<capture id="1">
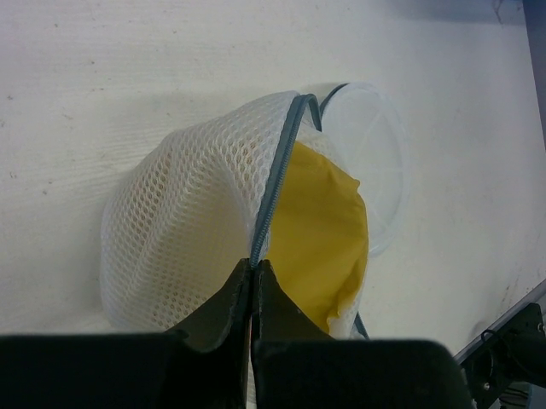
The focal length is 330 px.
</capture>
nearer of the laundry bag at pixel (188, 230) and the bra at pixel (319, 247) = laundry bag
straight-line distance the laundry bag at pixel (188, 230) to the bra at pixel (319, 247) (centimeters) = 8
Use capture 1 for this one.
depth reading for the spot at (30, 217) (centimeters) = 20
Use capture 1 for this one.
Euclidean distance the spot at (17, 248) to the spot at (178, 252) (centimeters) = 11
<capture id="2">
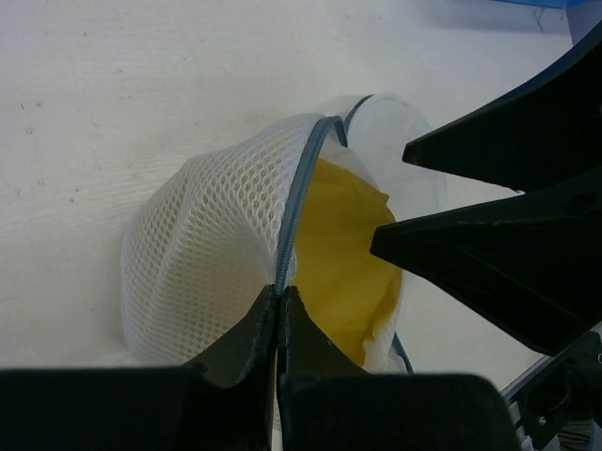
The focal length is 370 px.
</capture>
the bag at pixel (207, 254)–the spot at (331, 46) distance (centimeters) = 26
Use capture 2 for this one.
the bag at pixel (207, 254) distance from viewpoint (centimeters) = 15
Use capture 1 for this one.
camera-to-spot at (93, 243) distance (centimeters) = 21
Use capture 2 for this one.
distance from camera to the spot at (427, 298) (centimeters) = 36
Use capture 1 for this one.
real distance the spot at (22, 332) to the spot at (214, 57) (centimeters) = 23
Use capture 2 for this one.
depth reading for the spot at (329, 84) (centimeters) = 32
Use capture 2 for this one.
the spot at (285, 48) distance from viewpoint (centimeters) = 30
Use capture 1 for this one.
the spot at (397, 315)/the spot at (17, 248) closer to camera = spot at (17, 248)
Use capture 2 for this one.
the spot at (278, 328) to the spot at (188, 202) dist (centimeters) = 8
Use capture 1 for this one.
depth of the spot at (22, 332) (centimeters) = 19
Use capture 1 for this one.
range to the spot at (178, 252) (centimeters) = 16
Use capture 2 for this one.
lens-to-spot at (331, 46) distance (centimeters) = 33
